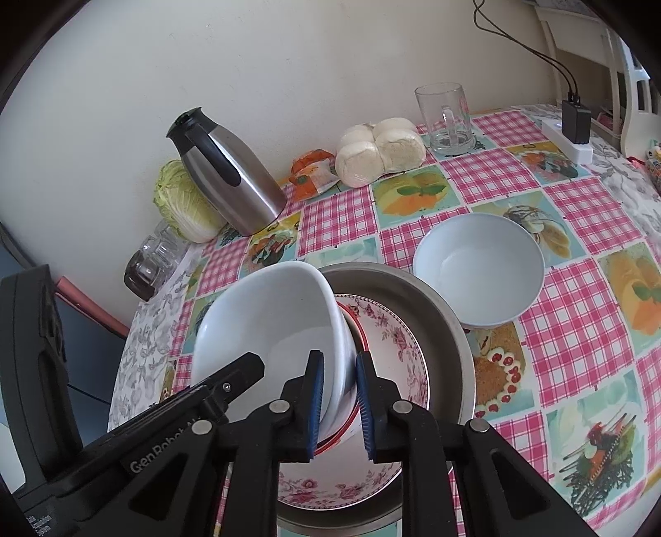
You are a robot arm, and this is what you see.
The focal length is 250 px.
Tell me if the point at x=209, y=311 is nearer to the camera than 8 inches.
Yes

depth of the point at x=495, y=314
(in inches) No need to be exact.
7

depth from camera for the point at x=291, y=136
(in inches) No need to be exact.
20

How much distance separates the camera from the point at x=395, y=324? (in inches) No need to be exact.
7

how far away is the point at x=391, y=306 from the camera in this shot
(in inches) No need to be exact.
8

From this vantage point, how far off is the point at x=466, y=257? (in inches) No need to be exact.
8

